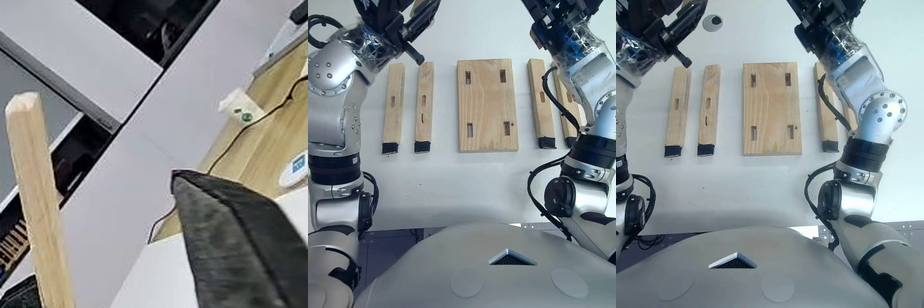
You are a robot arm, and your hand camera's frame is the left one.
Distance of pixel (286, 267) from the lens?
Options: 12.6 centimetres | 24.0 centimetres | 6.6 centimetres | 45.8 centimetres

6.6 centimetres

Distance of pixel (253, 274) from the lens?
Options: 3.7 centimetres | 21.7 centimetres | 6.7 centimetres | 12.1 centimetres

6.7 centimetres

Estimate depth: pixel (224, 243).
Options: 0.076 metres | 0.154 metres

0.076 metres

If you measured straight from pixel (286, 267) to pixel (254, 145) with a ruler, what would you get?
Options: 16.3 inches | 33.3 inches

33.3 inches

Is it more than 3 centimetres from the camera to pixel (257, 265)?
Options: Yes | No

Yes

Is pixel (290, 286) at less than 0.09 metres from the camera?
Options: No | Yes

Yes

